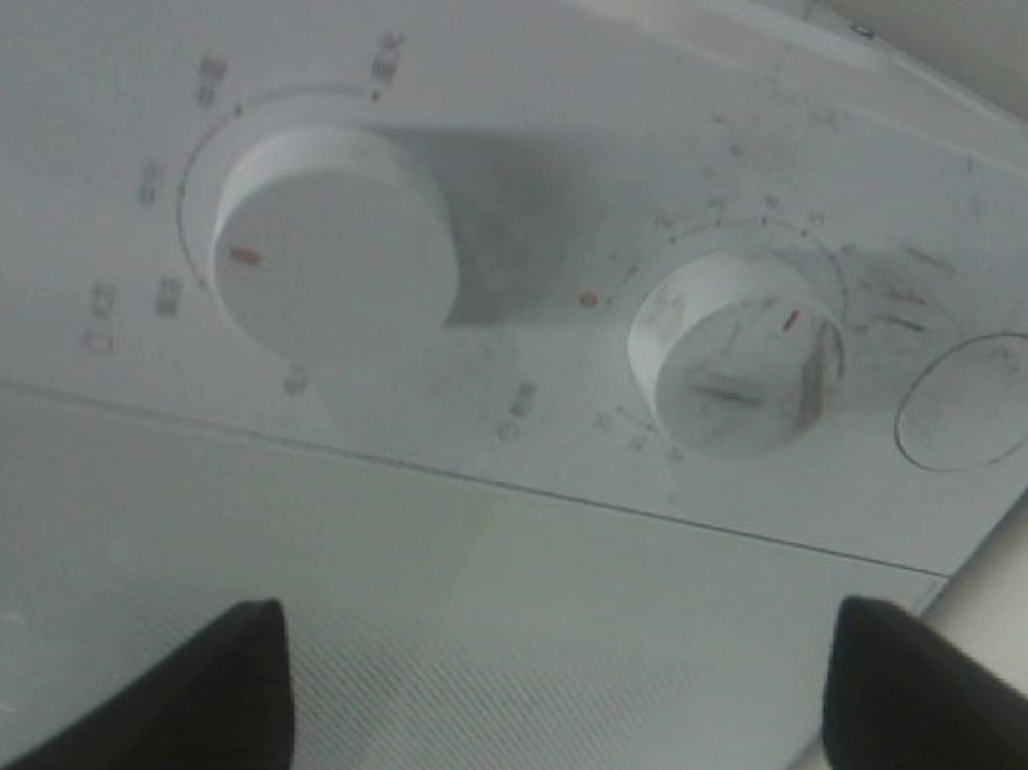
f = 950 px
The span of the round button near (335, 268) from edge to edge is 36 mm.
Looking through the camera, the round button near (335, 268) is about 144 mm away.
